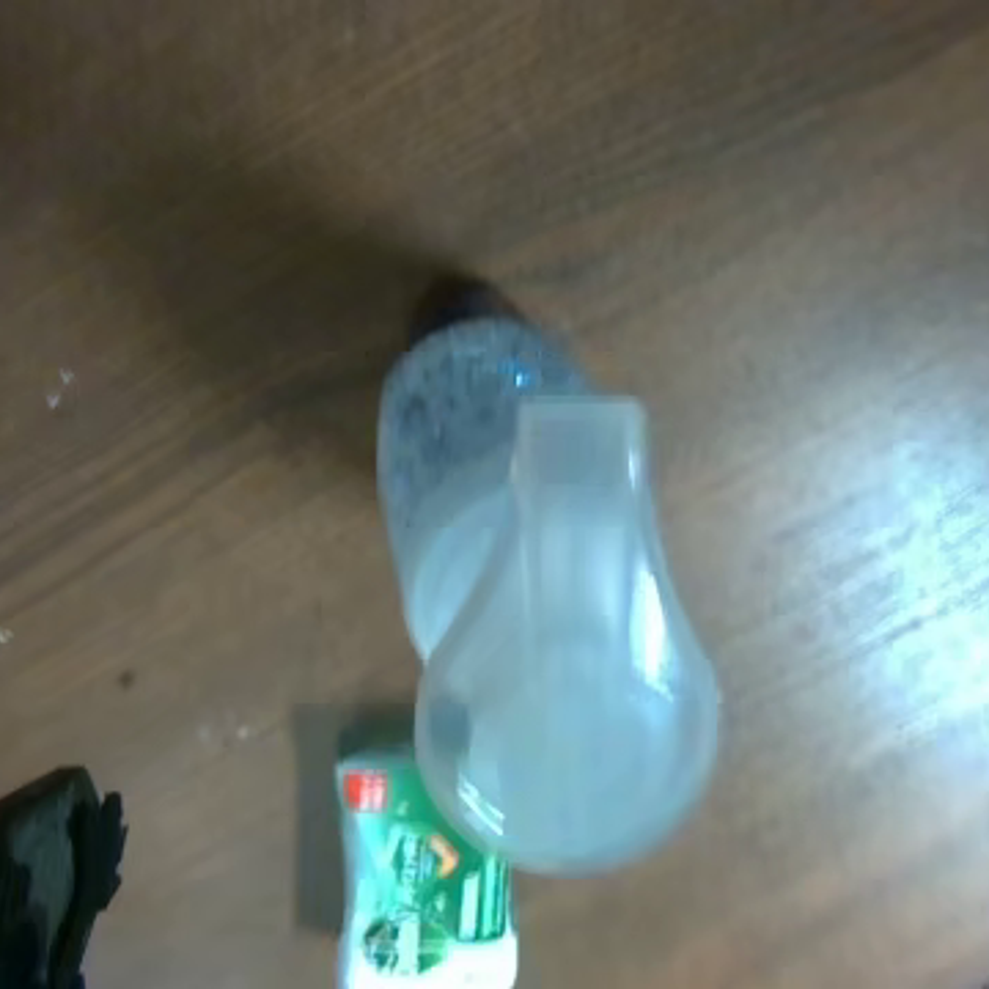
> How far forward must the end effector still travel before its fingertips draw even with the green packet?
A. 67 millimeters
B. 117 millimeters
B
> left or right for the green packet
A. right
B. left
B
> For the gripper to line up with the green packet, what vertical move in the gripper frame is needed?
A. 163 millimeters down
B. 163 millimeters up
A
